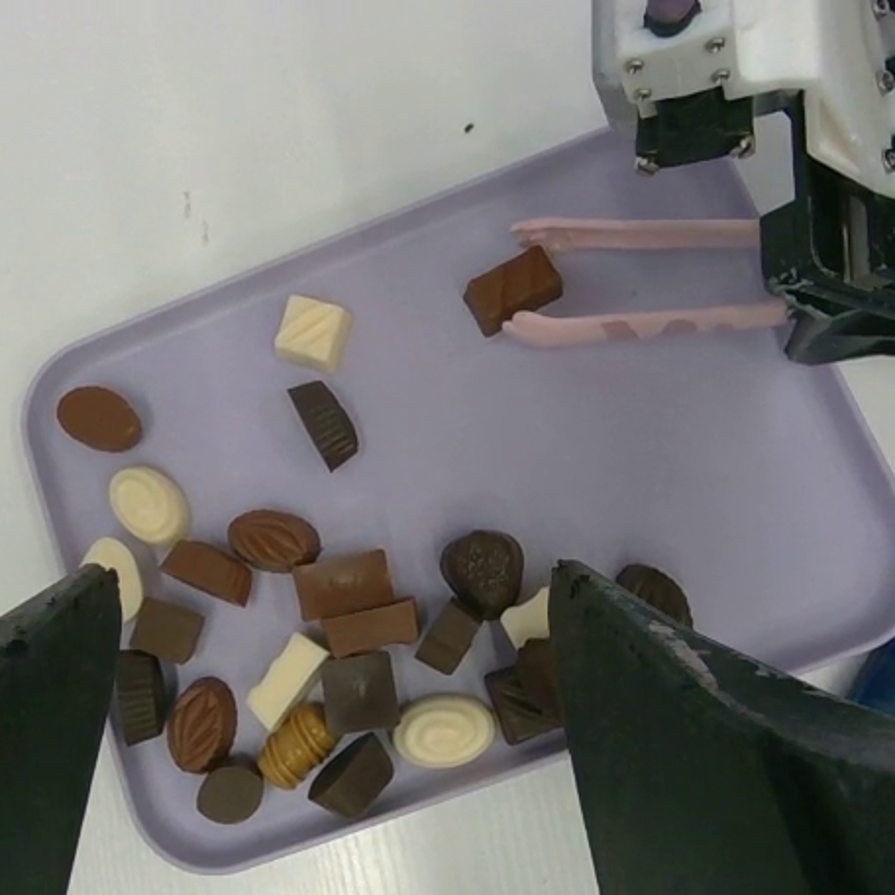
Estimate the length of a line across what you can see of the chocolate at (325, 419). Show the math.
Physical span ~ 3.5 cm
Endpoints: (307, 382), (345, 460)
Span in pixels = sqrt((345 - 307)**2 + (460 - 382)**2) = 87 px
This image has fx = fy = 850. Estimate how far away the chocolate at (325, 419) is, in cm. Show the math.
Distance = focal length * physical span / span in pixels = 850 * 3.5 / 87 = 34.2 cm
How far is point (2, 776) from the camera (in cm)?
9.6
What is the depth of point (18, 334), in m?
0.376
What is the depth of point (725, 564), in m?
0.315
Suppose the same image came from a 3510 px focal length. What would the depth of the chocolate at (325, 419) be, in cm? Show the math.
Distance = focal length * physical span / span in pixels = 3510 * 3.5 / 87 = 141.2 cm
